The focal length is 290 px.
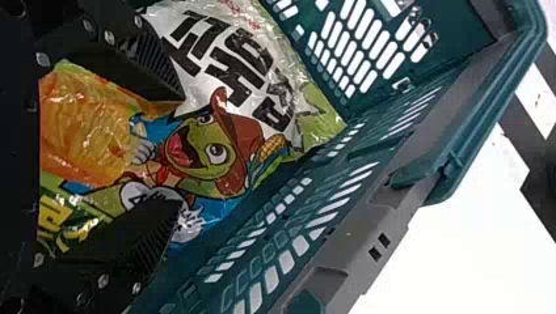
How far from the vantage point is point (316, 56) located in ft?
0.989

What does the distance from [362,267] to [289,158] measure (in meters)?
0.160

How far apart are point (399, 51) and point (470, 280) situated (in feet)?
0.939

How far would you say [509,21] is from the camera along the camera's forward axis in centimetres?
20.1

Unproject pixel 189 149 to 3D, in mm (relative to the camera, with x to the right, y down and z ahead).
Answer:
(-67, -4, 214)

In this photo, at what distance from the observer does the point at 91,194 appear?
0.611 ft

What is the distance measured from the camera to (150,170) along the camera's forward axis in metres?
0.206

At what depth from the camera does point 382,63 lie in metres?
0.264

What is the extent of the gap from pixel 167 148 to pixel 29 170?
5.33 inches

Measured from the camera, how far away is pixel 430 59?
0.786 feet

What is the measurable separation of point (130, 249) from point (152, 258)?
0.59 inches

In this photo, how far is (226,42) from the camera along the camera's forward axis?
0.759 ft

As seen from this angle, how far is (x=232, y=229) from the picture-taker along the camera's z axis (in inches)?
9.37

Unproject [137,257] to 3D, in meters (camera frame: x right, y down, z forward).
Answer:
(-0.065, 0.047, 0.131)

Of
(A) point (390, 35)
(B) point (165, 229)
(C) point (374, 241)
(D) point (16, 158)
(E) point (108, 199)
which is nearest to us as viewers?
(D) point (16, 158)

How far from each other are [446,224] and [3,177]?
0.392 metres

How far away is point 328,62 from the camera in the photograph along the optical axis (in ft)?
0.976

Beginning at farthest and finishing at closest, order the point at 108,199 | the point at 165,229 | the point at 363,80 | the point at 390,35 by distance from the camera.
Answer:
the point at 363,80 → the point at 390,35 → the point at 108,199 → the point at 165,229

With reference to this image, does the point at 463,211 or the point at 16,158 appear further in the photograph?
the point at 463,211

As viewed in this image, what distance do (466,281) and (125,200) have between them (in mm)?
376

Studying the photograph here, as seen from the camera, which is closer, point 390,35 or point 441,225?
point 390,35

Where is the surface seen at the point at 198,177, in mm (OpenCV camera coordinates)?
(-61, 17, 218)
